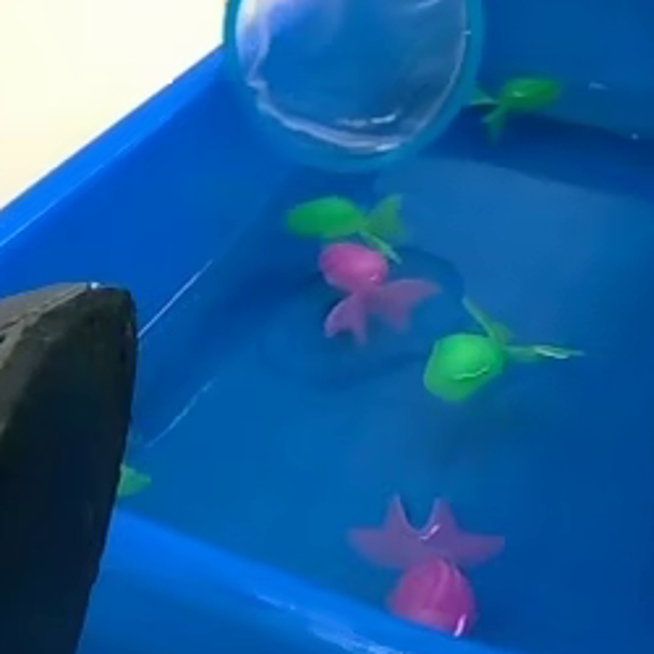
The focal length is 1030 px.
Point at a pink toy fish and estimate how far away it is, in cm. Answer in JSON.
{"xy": [351, 268], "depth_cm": 29.5}
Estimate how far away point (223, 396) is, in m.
0.266
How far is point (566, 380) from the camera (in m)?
0.271
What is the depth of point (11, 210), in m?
0.225
